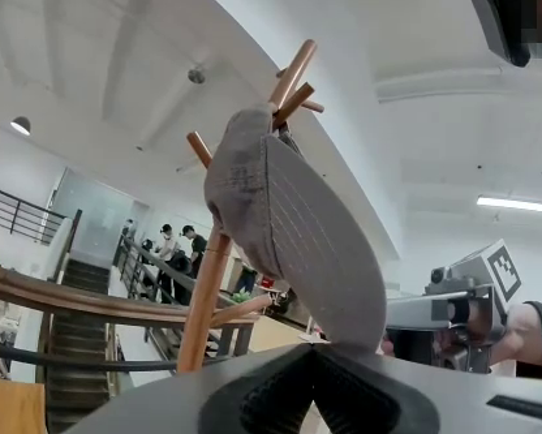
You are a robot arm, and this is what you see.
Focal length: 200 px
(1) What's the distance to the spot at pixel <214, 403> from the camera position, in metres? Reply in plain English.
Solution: The spot at pixel <214, 403> sits 0.050 metres from the camera.
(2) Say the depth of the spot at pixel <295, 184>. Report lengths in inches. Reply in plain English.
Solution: From where the picture was taken, the spot at pixel <295, 184> is about 4.3 inches away.
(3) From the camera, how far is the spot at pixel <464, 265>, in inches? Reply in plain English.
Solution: The distance from the camera to the spot at pixel <464, 265> is 6.5 inches.
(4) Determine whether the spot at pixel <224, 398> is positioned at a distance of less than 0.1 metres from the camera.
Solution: yes
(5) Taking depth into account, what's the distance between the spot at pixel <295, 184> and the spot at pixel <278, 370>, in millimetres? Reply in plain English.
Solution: The distance from the spot at pixel <295, 184> to the spot at pixel <278, 370> is 93 millimetres.
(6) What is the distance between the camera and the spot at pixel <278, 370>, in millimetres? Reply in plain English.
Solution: The z-distance from the camera to the spot at pixel <278, 370> is 68 millimetres.
